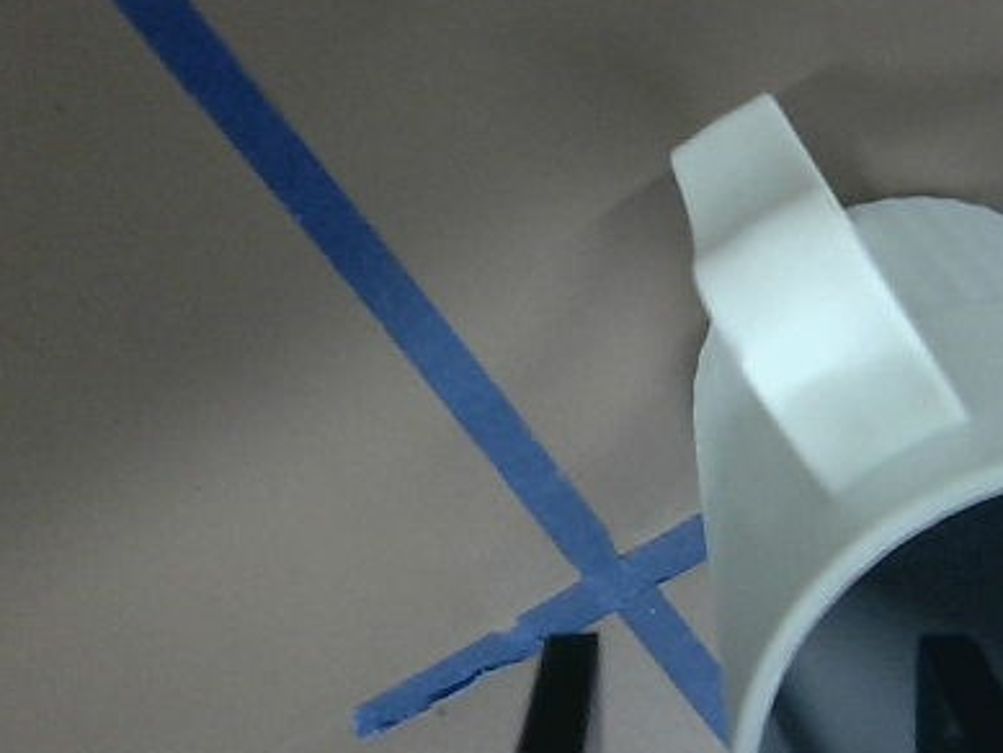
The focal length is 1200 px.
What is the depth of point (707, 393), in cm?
20.5
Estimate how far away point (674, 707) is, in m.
0.249
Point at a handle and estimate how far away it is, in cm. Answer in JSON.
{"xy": [823, 341], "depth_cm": 12.8}
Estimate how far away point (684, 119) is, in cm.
20.3
